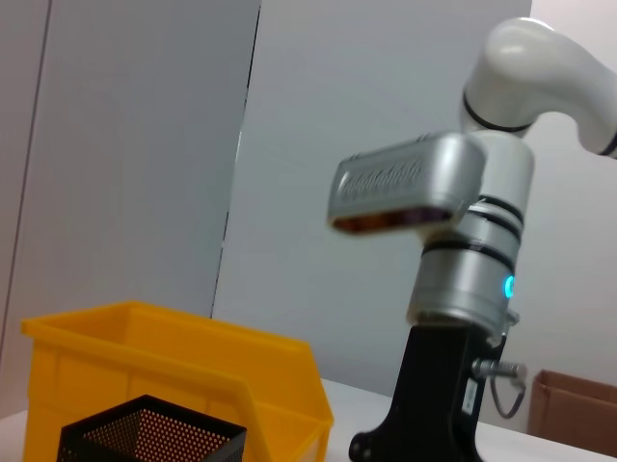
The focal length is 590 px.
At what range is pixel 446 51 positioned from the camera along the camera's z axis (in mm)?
878

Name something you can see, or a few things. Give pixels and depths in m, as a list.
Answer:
- pen holder [146,434]: 0.358 m

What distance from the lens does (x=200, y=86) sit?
0.78 meters

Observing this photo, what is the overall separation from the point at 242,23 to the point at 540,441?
27.19 inches

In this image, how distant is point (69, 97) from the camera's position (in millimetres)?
560

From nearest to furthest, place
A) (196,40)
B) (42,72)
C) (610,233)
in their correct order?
(42,72) → (196,40) → (610,233)

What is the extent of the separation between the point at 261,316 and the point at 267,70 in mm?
381

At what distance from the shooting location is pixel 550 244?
252.4 cm

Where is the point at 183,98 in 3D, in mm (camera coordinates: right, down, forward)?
(-149, -171, 743)

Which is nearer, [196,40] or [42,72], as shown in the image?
[42,72]

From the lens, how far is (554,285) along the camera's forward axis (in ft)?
8.30

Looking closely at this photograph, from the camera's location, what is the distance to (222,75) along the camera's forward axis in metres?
0.83

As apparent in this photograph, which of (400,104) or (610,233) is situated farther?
(610,233)

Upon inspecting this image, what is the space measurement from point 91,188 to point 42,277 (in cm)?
10.3

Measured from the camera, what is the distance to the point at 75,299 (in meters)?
0.61

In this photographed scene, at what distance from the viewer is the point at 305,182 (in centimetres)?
90.5

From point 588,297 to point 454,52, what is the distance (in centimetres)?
198.9

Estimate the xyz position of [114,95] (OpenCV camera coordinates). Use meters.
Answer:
(-0.196, -0.145, 0.618)
